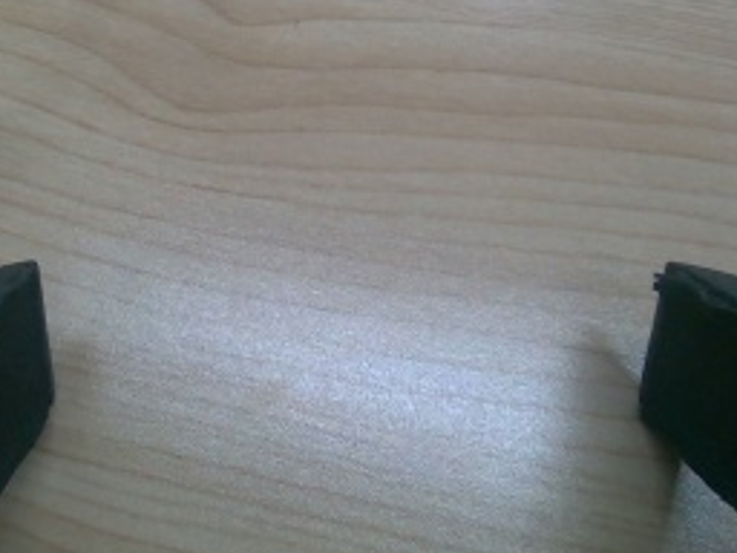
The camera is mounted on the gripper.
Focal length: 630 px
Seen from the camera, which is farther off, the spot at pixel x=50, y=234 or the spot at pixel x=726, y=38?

My answer is the spot at pixel x=726, y=38.

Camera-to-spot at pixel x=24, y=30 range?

Looks like 0.123 m.

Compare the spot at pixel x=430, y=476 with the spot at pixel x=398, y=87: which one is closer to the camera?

The spot at pixel x=430, y=476 is in front.

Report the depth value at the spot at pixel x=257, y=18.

I'd estimate 0.131 m.

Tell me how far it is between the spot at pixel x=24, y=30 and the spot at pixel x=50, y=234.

Roughly 0.051 m in a straight line.

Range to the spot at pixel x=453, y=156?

Around 0.122 m.

